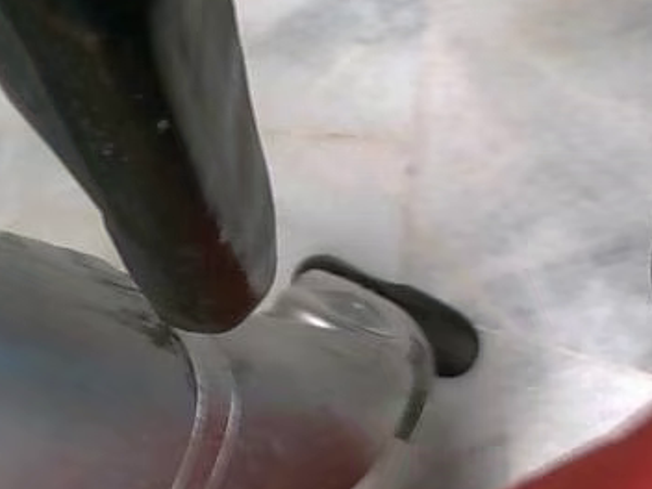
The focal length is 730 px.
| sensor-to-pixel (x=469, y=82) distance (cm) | 67.4 |
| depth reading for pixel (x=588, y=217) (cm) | 63.3 |
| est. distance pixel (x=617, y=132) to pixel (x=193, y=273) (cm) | 62.7 |
